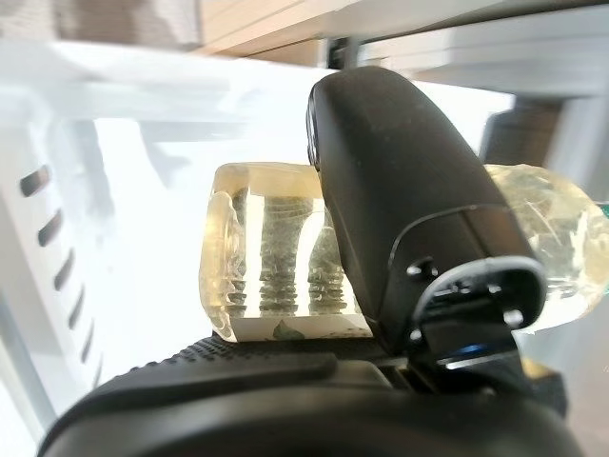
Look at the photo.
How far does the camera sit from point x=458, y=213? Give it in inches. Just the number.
1.9
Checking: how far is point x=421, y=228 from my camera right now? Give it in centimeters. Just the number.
4.8
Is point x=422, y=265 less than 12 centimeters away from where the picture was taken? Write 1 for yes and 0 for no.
1
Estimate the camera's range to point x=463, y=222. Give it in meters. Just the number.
0.048
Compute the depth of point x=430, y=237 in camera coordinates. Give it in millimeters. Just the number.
47
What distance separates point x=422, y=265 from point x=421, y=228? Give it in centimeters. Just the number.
0.6
